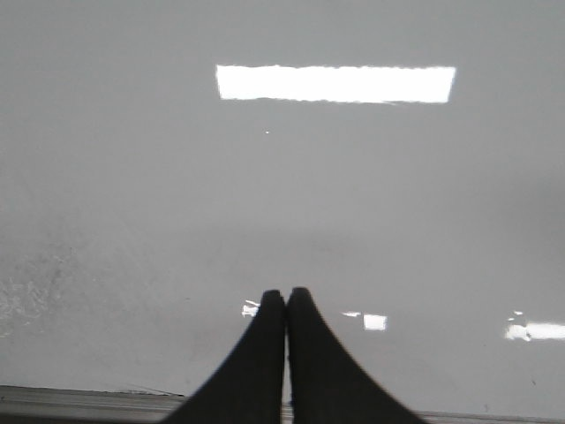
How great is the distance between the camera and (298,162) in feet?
1.13

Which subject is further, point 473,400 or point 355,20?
point 355,20

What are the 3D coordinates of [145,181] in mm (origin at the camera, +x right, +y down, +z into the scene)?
(-113, -17, 349)

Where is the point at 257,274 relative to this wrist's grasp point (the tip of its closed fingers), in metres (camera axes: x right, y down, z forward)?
(-0.023, 0.023, 0.214)

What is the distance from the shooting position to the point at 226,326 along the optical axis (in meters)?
0.33

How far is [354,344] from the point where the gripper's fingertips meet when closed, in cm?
22.0

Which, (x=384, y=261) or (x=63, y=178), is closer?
(x=384, y=261)

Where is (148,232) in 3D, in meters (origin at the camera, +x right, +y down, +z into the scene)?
(-0.108, 0.024, 0.341)

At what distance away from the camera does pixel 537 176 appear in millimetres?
332

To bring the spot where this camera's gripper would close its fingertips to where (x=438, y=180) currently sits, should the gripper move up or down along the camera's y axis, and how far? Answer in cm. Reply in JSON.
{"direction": "up", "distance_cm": 4.9}

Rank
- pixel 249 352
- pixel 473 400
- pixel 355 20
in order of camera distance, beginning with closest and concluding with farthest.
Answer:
pixel 249 352
pixel 473 400
pixel 355 20

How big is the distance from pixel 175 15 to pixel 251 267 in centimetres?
22.4

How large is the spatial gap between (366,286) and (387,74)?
0.561ft

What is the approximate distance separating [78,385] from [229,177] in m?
0.19

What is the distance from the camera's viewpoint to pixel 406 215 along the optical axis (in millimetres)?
333

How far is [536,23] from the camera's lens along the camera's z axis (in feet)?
1.15

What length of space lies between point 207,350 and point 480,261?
21.3 centimetres

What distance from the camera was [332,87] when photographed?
35.4cm

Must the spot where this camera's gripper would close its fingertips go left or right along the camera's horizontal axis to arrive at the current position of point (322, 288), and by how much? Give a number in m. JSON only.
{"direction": "right", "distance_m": 0.027}

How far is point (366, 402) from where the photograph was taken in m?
0.07

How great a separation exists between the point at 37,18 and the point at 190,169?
0.19 m

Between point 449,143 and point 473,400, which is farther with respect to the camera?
point 449,143

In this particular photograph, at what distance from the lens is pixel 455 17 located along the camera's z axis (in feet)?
1.17

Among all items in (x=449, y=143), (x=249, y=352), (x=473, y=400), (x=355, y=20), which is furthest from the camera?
(x=355, y=20)

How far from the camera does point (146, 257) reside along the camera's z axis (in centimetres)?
33.8

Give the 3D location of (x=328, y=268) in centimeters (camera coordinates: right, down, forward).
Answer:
(3.3, 5.1, 33.0)

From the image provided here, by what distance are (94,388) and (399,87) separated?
329mm
